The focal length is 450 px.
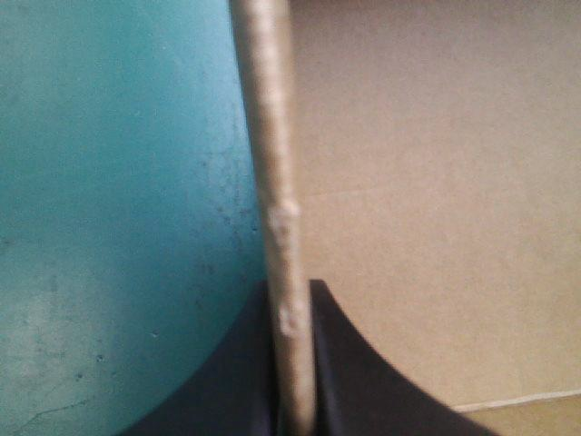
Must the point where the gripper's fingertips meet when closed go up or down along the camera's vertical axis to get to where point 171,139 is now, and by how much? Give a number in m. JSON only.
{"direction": "up", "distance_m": 0.064}

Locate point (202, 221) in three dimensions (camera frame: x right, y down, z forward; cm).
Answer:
(-4.8, 1.5, 25.4)

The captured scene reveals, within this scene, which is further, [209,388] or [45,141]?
[45,141]

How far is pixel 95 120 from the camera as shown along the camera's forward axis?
0.257 m

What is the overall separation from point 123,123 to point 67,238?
71 mm

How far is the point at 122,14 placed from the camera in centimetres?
26.6

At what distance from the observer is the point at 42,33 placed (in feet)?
0.854

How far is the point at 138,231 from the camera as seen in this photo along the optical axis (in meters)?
0.251

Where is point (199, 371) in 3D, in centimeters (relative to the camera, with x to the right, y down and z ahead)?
(-1.5, 3.0, 7.8)

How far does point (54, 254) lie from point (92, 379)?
69 millimetres

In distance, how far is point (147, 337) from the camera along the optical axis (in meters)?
0.244

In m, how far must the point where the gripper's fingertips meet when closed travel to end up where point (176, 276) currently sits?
0.144

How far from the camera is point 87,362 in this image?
240 millimetres

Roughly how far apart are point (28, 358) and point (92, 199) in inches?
3.49

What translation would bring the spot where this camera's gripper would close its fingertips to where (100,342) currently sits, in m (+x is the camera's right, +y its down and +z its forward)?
(-0.101, 0.047, 0.122)

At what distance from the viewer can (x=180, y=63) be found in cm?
26.5

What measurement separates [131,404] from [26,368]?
0.057 m

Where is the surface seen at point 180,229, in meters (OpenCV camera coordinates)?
(-0.060, 0.019, 0.252)

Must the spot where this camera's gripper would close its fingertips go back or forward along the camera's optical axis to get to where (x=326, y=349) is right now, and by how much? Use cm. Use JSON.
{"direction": "back", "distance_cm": 3.7}

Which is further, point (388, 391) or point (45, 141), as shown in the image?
point (45, 141)

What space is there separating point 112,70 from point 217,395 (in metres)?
0.236

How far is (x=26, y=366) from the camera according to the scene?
23.7 cm

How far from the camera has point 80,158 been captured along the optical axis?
0.253 meters

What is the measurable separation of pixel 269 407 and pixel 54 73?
0.250 metres
